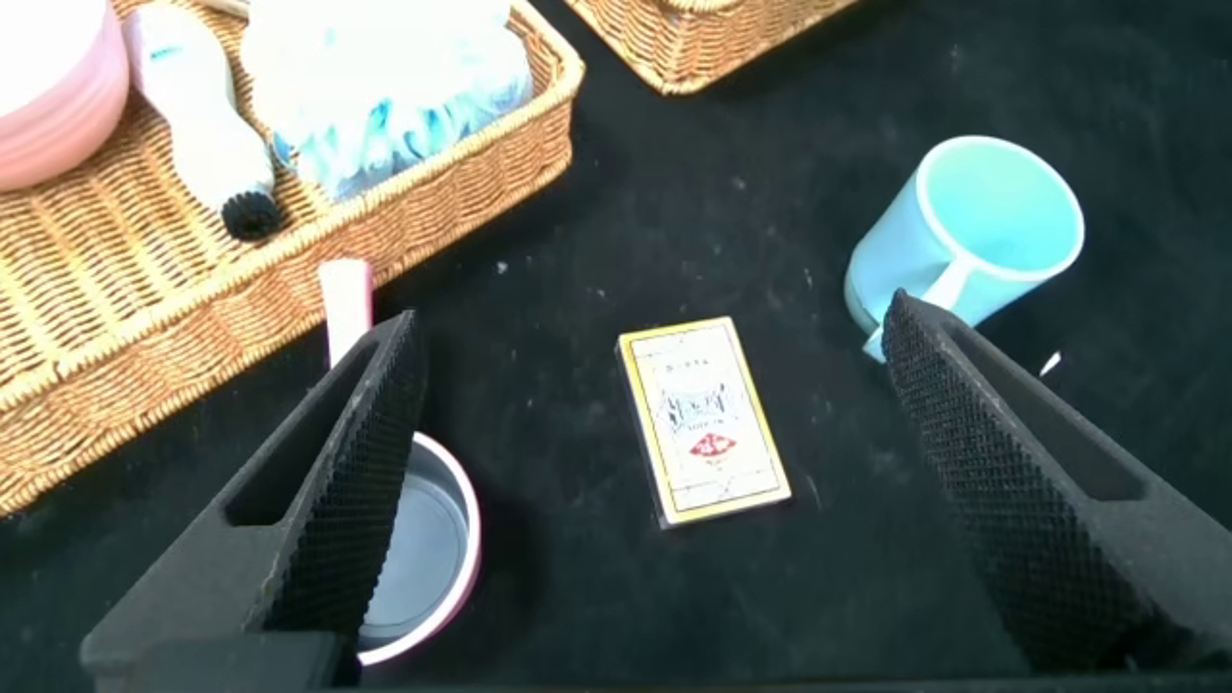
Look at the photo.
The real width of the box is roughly 6.2 cm.
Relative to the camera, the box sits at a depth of 30.4 cm.
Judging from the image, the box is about 9.7 cm long.
